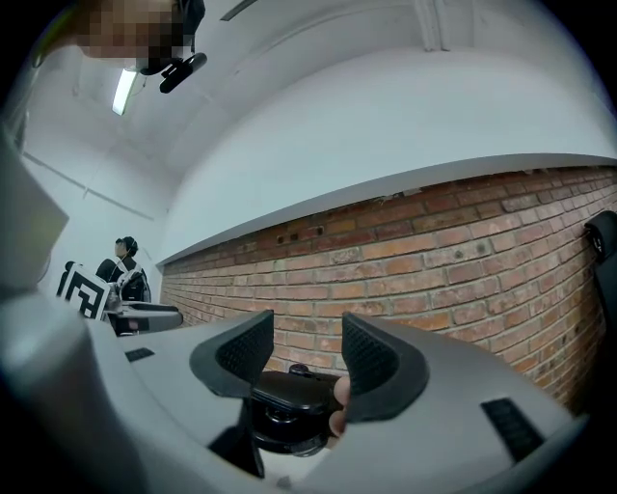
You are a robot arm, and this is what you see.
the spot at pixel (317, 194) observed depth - 44.5 cm
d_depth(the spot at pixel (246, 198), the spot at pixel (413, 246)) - 24.0 cm
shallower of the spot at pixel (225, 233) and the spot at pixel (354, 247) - The spot at pixel (354, 247)
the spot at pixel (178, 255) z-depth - 104.9 cm
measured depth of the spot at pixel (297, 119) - 67.8 cm
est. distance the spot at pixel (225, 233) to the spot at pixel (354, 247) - 62.6 cm
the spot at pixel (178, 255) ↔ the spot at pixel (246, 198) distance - 101.5 cm
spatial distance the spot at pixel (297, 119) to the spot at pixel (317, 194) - 60.0 cm
